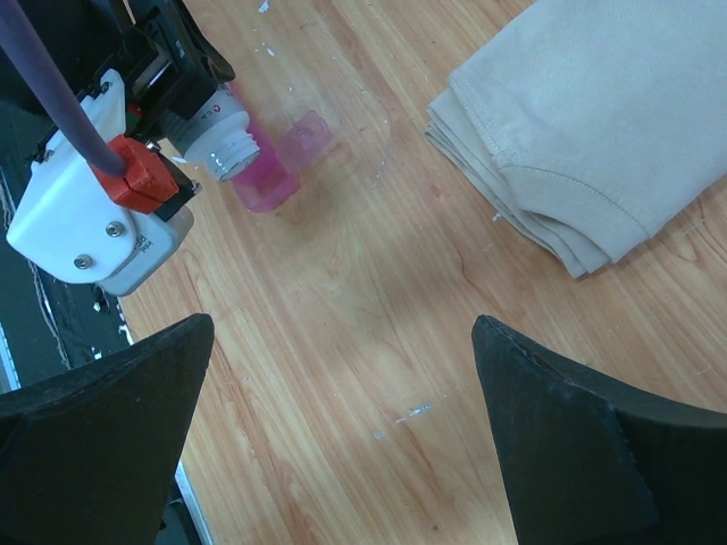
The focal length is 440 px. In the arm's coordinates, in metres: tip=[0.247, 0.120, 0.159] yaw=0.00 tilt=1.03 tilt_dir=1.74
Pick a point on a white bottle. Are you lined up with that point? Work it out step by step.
White bottle: at (216, 141)
Going straight down, the gripper lands at: (408, 329)
Offset right in the picture ≈ -0.107 m
Offset up in the picture ≈ 0.114 m
Picture right, in the arm's axes = (cos(yaw), sin(yaw)) = (cos(0.00), sin(0.00)) = (1.000, 0.000)
Picture up, in the arm's axes = (-sin(yaw), cos(yaw)) = (0.000, 1.000)
Move = offset right × picture right + offset up × picture up = -0.107 × (1.000, 0.000) + 0.114 × (0.000, 1.000) = (-0.107, 0.114) m
New position = tip + move = (0.247, 0.120) + (-0.107, 0.114) = (0.140, 0.234) m
Distance to move = √((-0.107)² + 0.114²) = 0.156 m
Lined up (within 0.02 m)? 0.156 ≥ 0.02, so no
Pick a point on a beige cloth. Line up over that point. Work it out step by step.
Beige cloth: at (584, 119)
Going straight down, the gripper lands at: (408, 329)
Offset right in the picture ≈ 0.107 m
Offset up in the picture ≈ 0.118 m
Picture right, in the arm's axes = (cos(yaw), sin(yaw)) = (cos(0.00), sin(0.00)) = (1.000, 0.000)
Picture up, in the arm's axes = (-sin(yaw), cos(yaw)) = (0.000, 1.000)
Move = offset right × picture right + offset up × picture up = 0.107 × (1.000, 0.000) + 0.118 × (0.000, 1.000) = (0.107, 0.118) m
New position = tip + move = (0.247, 0.120) + (0.107, 0.118) = (0.354, 0.238) m
Distance to move = √(0.107² + 0.118²) = 0.159 m
Lined up before the move (within 0.02 m)? 0.159 ≥ 0.02, so no
